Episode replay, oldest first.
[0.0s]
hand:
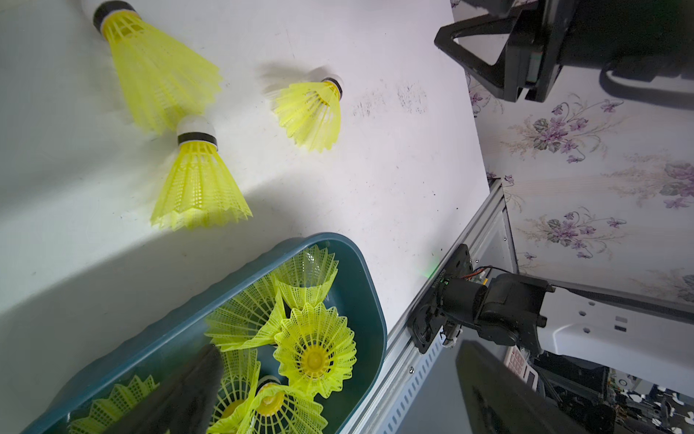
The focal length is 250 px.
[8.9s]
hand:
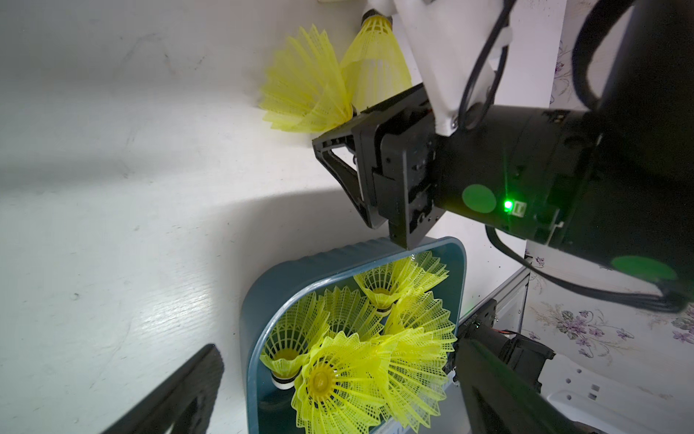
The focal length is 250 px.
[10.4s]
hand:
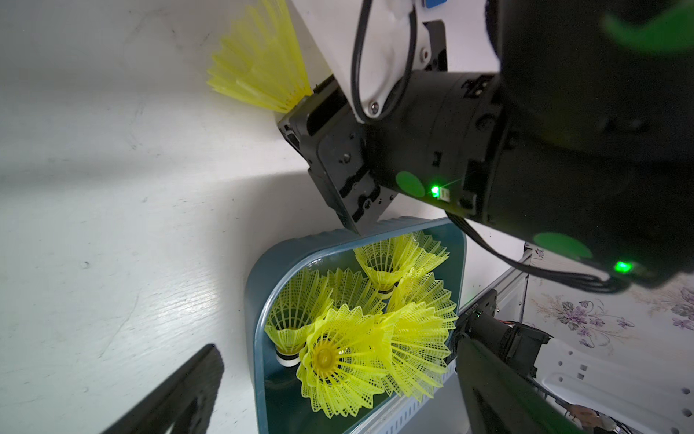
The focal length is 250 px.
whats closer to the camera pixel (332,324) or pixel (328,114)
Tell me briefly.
That would be pixel (328,114).
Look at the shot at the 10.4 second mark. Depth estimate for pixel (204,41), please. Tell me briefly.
150 mm or so.
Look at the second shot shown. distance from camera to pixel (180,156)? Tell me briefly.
The camera is 150 mm from pixel (180,156).
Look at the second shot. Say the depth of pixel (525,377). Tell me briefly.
Its depth is about 388 mm.
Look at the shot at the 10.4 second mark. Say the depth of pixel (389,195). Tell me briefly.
It's about 143 mm away.
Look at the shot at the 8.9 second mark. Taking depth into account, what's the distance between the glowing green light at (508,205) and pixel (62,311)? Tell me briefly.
235 mm or so.
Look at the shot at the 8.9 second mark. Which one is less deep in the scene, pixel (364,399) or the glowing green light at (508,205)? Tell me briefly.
I'd say the glowing green light at (508,205).
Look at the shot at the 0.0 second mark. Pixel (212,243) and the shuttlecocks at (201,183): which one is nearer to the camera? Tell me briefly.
The shuttlecocks at (201,183).
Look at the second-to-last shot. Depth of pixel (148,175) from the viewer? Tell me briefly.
Looks like 143 mm.
